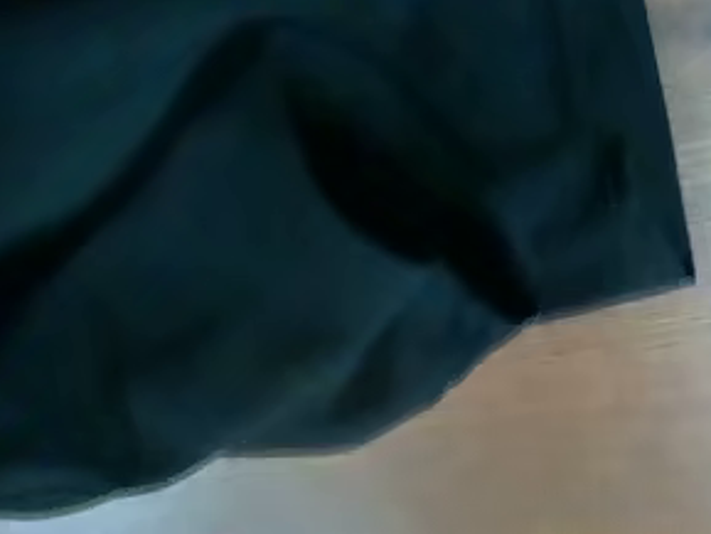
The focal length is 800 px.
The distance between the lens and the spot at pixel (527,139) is 7.0 inches.
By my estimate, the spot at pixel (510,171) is 7.2 inches from the camera.
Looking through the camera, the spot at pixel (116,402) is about 9.2 inches away.
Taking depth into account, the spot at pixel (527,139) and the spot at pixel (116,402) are 5.3 inches apart.
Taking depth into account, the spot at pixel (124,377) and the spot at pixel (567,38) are 5.8 inches apart.
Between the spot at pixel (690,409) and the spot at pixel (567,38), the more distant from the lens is the spot at pixel (690,409).
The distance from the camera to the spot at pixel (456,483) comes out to 10.1 inches.
